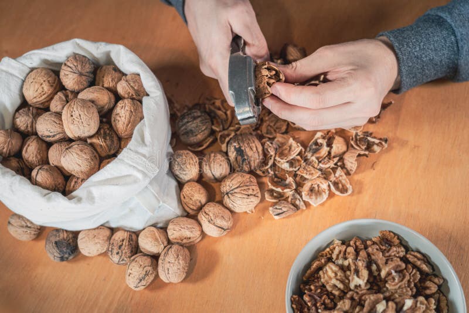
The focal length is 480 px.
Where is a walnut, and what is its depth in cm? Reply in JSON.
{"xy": [240, 192], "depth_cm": 44.0}
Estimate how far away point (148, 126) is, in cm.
41.5
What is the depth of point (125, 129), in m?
0.430
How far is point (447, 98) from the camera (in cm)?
47.1
